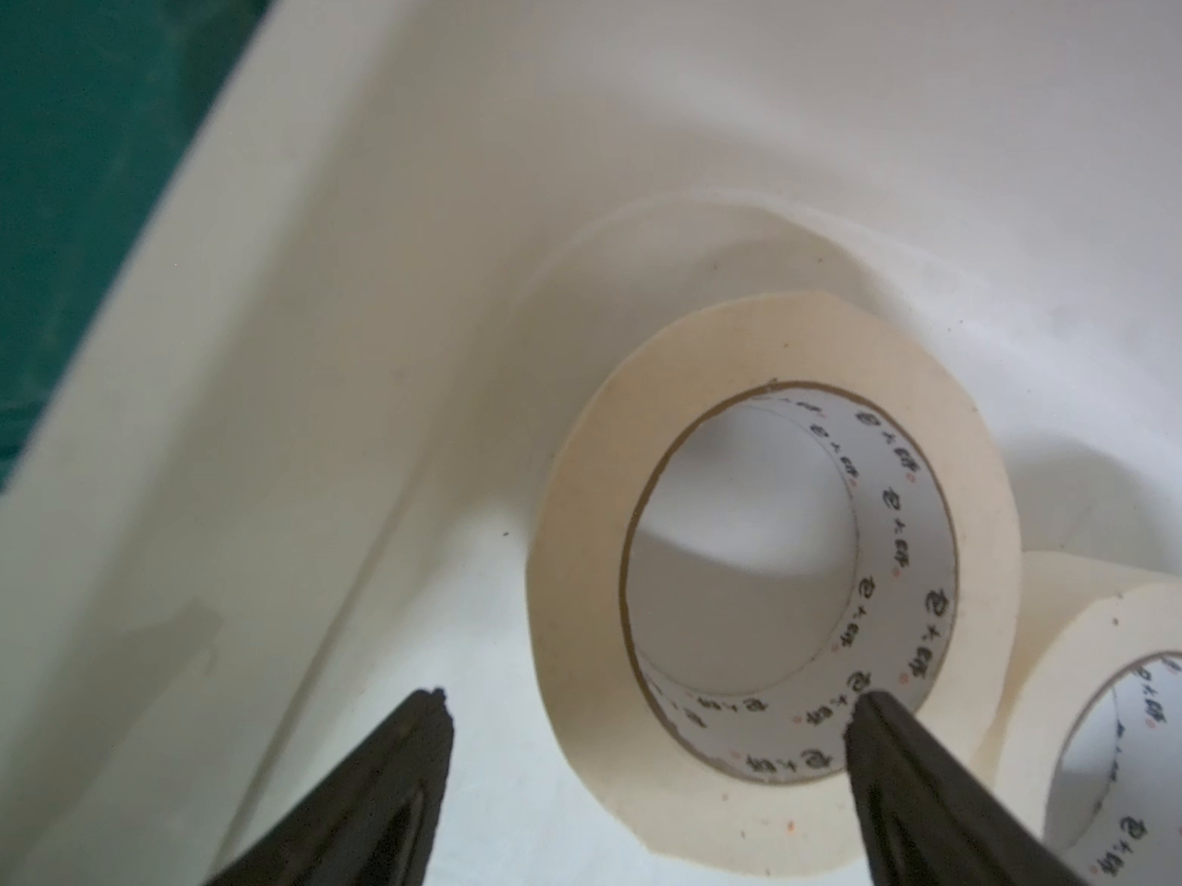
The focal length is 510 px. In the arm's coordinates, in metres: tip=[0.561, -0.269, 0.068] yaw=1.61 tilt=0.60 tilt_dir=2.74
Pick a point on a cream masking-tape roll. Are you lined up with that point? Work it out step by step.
Cream masking-tape roll: pixel (712, 770)
Going straight down, the gripper lands at: (641, 699)
Error right in the image ≈ 0.014 m
Error up in the image ≈ -0.015 m
Image right, in the arm's axes = (cos(yaw), sin(yaw)) = (cos(1.61), sin(1.61)) = (-0.039, 0.999)
Image up, in the arm's axes = (-sin(yaw), cos(yaw)) = (-0.999, -0.039)
Move = error right * image right + error up * image up = 0.014 * (-0.039, 0.999) + (-0.015) * (-0.999, -0.039) = (0.014, 0.015) m
Goal = tip + move = (0.561, -0.269) + (0.014, 0.015) = (0.575, -0.254) m
Distance to move = sqrt(0.014^2 + 0.015^2) = 0.021 m
Lined up (within 0.02 m)? 0.021 >= 0.02, so no
